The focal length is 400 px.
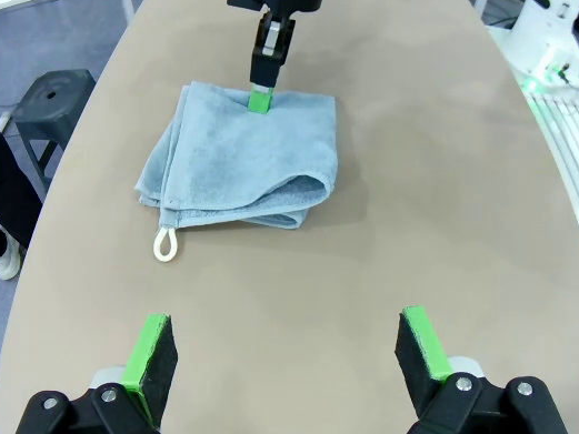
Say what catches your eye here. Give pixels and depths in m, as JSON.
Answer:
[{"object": "black stool", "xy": [62, 103], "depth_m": 1.141}, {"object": "pale blue-grey towel", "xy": [232, 153], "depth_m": 0.408}]

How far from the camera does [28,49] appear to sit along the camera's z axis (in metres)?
2.06

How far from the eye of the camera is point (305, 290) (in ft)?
1.12

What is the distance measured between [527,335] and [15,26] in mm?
3331

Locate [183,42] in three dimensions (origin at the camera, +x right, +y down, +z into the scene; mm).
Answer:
(-153, -253, 535)

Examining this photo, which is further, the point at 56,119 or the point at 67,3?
the point at 67,3

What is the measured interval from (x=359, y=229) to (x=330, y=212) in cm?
3.2

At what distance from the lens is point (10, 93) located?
1.83 m

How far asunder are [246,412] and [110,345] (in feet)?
0.42

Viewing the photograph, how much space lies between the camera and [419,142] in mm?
433

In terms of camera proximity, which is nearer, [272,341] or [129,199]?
[272,341]

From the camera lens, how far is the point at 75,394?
282 mm

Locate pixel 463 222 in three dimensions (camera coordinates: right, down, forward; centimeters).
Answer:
(17.4, 0.6, 37.8)

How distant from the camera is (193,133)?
0.41 m

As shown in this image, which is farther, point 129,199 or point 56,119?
point 56,119

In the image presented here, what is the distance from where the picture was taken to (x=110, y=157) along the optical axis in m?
0.42

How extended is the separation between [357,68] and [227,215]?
0.28 meters

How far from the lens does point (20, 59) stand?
200.8cm
